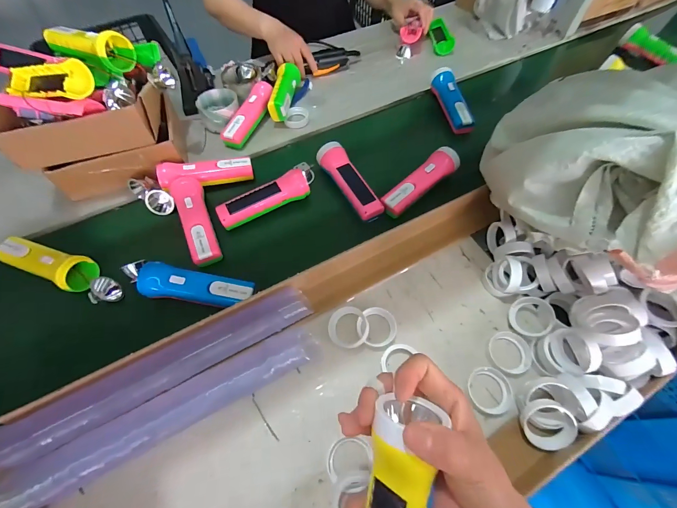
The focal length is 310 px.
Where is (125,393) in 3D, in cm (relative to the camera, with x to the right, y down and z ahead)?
(-24.8, 16.3, 36.4)

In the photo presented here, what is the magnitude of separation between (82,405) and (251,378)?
187mm

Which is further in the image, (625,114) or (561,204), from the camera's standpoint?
(561,204)

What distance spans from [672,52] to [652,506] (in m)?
1.15

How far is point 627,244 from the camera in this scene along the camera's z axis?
0.30m

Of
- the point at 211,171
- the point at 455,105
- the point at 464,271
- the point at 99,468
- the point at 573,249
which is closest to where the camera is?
the point at 99,468

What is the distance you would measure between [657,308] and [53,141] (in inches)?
34.96

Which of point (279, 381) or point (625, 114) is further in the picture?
point (279, 381)

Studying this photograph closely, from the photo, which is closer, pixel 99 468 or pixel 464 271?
pixel 99 468

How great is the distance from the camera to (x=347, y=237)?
1.771ft

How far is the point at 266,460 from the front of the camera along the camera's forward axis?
36.2cm

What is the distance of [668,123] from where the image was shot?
285 millimetres

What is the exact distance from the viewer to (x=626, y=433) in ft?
2.54

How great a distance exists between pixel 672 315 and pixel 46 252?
0.85 metres

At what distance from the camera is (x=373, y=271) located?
0.48 m

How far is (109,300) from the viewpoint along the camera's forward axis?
0.45 m

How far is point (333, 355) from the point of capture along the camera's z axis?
1.370ft

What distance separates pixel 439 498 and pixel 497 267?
336 millimetres

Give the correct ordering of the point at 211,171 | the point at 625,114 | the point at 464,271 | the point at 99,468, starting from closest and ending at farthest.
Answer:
the point at 625,114
the point at 99,468
the point at 464,271
the point at 211,171

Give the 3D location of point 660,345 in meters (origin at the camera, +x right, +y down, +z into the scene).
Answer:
(0.372, 0.105, 0.361)

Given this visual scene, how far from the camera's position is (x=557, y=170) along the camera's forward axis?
12.84 inches

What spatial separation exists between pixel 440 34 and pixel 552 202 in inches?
29.00

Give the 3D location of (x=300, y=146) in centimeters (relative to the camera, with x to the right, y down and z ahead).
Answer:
(-8.1, -22.9, 66.3)
